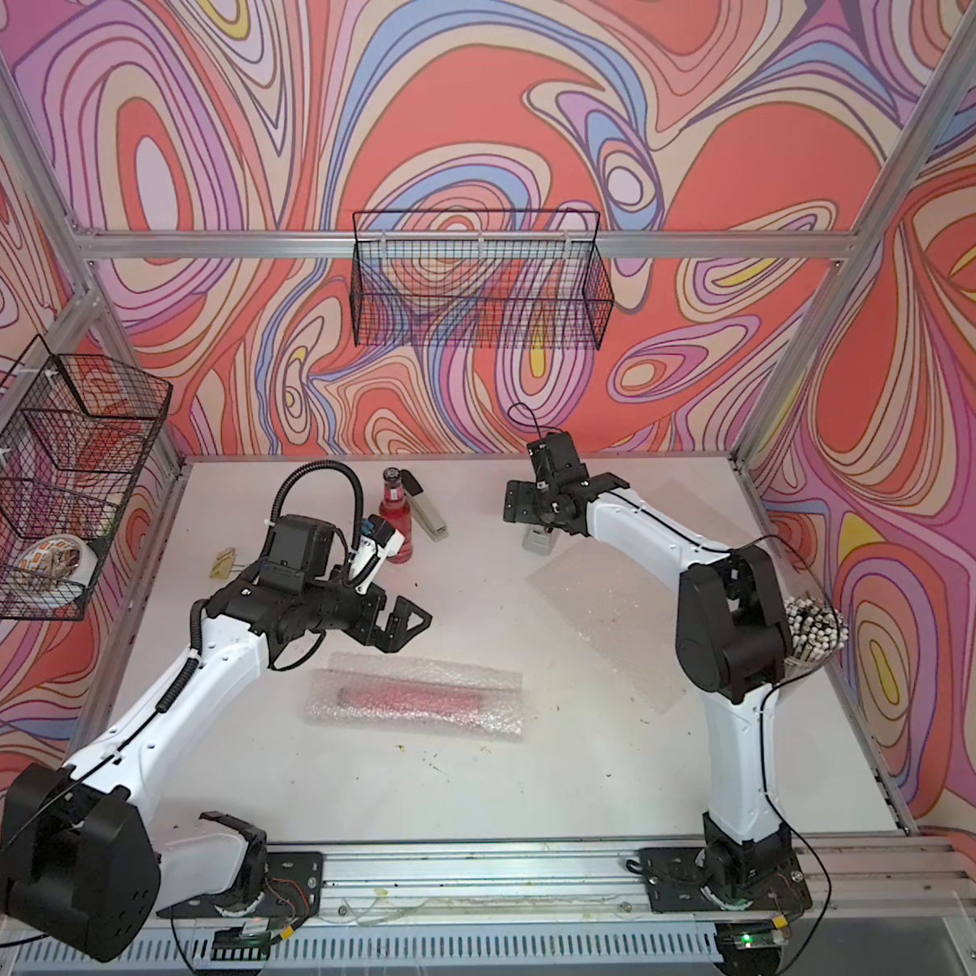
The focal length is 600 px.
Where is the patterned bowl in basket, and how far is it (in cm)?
(57, 568), 73.2 cm
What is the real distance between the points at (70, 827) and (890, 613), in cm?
103.6
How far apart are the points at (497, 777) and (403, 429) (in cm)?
68.0
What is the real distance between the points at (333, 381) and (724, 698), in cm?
84.3
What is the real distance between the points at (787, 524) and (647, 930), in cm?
75.4
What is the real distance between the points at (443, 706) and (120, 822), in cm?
49.8
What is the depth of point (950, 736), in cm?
77.4
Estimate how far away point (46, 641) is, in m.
0.871
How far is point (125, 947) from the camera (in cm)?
43.5
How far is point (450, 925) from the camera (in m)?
0.731
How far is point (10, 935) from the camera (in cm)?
71.8
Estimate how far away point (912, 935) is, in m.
0.716
